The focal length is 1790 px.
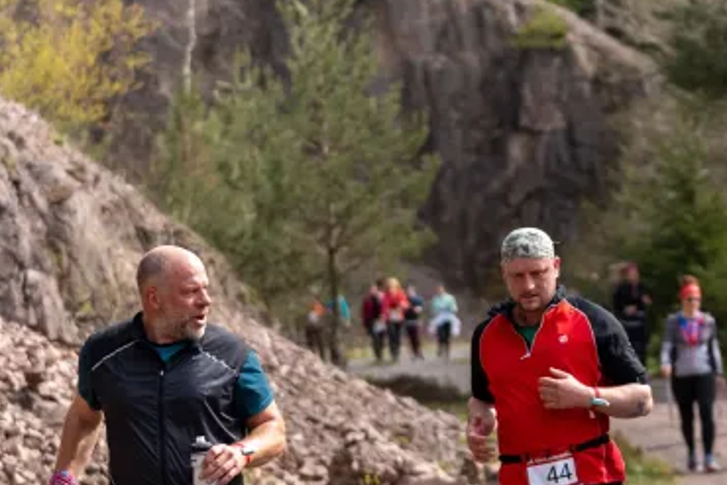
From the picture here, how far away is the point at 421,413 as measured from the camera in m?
21.4

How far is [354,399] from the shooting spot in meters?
20.2

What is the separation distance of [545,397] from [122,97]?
5355 centimetres

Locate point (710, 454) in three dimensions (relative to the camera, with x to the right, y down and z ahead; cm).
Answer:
(351, 215, 1792)

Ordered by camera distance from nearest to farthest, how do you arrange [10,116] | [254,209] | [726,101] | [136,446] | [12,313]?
[136,446]
[12,313]
[10,116]
[254,209]
[726,101]

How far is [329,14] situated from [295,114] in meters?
2.45

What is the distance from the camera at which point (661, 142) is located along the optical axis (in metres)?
41.4

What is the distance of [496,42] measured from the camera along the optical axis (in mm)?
62592

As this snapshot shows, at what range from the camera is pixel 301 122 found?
32.1 meters

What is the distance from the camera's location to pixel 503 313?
6.94 m

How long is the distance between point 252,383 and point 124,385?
0.44 meters

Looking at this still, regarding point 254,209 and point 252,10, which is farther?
point 252,10

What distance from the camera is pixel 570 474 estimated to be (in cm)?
670

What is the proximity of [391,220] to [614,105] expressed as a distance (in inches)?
1167

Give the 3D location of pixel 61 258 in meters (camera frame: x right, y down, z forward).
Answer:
(-3.10, 0.16, 18.51)

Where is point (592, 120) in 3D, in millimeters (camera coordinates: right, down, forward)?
(7886, -4200, 61396)

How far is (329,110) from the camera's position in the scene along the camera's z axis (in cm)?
3227

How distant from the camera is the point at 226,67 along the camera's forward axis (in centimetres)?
6004

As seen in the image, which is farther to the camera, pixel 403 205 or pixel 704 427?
pixel 403 205

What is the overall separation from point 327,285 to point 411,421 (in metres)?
12.7

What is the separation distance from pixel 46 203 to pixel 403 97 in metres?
44.5

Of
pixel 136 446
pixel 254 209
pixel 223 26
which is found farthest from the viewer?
pixel 223 26

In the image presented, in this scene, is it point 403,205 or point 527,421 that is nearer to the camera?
point 527,421
